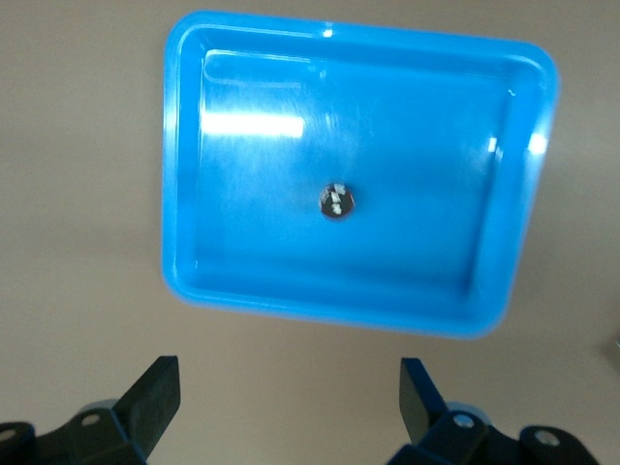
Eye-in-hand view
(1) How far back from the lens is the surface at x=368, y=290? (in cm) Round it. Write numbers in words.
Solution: Thirty-nine centimetres.
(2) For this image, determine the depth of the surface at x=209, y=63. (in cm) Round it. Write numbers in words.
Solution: Thirty-four centimetres.
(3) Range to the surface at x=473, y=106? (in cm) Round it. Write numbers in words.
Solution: Thirty-four centimetres.
